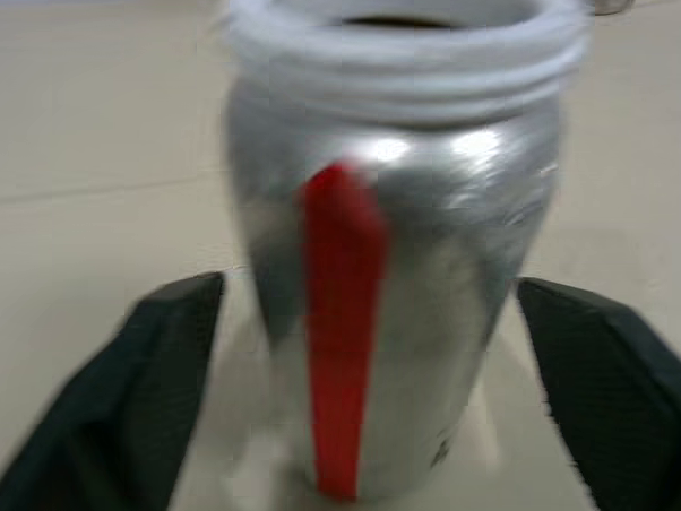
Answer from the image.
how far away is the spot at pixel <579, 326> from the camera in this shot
It's roughly 7.4 cm from the lens.
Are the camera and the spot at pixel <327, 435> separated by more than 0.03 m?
Yes
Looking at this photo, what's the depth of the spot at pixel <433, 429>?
8.3 cm or so.
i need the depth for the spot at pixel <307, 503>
Approximately 9.4 cm.
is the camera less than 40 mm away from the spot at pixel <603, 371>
No
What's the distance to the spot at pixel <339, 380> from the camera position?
6.8 cm from the camera.
